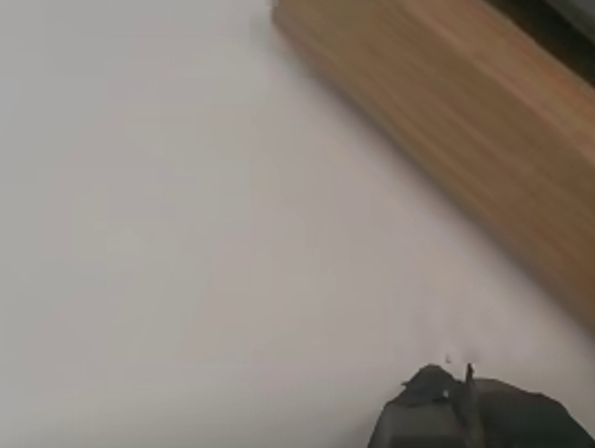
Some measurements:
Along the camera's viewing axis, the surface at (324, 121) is 12 centimetres out.
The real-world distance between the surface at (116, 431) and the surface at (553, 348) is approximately 5 centimetres.
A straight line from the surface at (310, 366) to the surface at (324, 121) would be 4 centimetres long.
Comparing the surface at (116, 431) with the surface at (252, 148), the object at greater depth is the surface at (252, 148).
